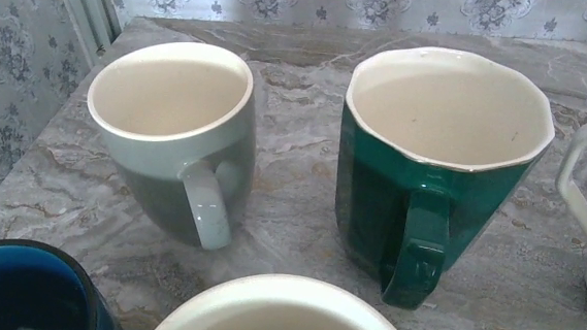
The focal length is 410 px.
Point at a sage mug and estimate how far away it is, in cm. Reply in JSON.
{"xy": [180, 135], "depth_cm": 17.5}
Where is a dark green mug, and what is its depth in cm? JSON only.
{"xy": [443, 166], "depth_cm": 14.4}
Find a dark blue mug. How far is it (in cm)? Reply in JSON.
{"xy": [9, 290], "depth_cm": 17.4}
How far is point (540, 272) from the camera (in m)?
0.242
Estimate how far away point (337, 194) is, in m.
0.215
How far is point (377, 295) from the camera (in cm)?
23.6
